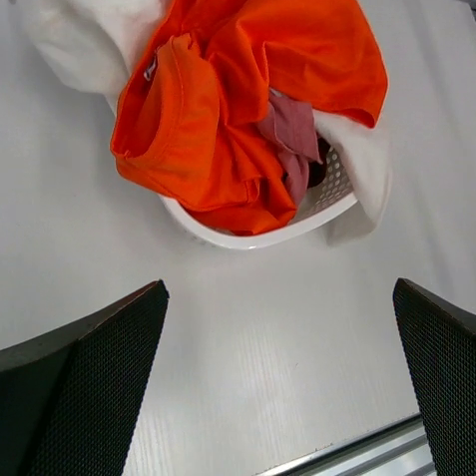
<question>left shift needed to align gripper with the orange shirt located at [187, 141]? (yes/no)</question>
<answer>Yes</answer>
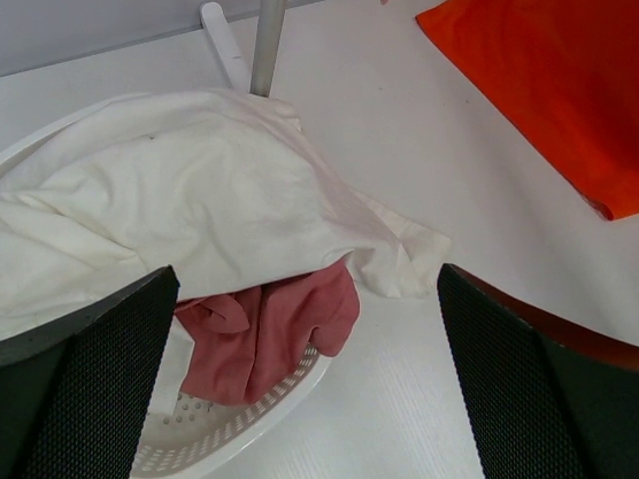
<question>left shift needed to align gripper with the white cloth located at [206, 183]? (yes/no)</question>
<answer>Yes</answer>
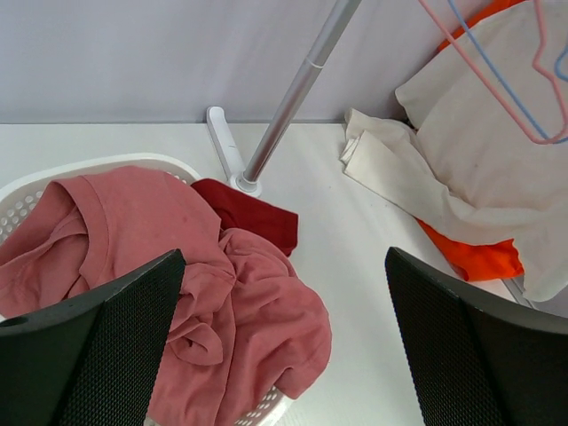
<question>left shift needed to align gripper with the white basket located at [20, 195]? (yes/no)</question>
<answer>Yes</answer>
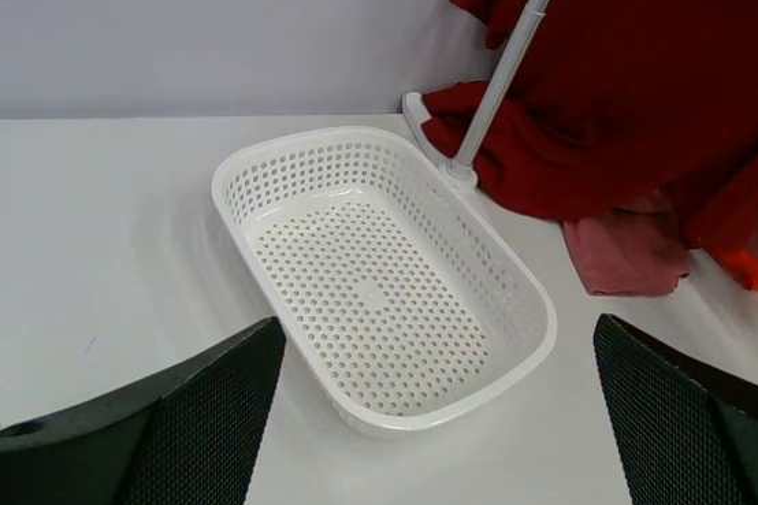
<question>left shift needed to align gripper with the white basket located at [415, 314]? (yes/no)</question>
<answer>Yes</answer>
